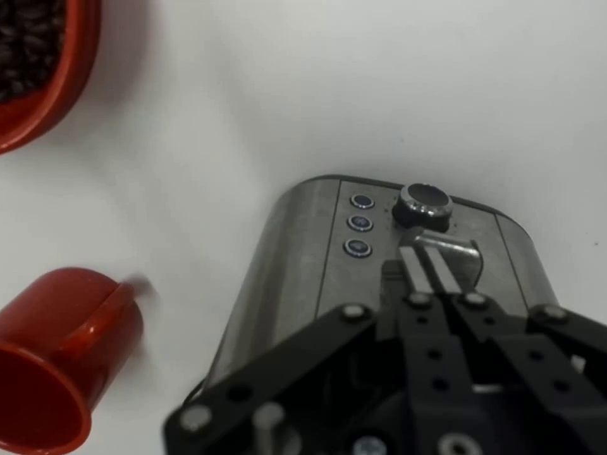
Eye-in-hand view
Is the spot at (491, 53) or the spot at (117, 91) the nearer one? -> The spot at (491, 53) is closer.
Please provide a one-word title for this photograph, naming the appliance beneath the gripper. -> Toaster
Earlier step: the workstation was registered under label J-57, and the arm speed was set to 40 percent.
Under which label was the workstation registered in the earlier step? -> The workstation was registered under label J-57.
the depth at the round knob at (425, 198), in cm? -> I'd estimate 20.3 cm.
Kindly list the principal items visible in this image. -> Toaster, red mug, red bowl of coffee beans, robot gripper
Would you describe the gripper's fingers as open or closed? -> The gripper's fingers appear to be closed, or very nearly so.
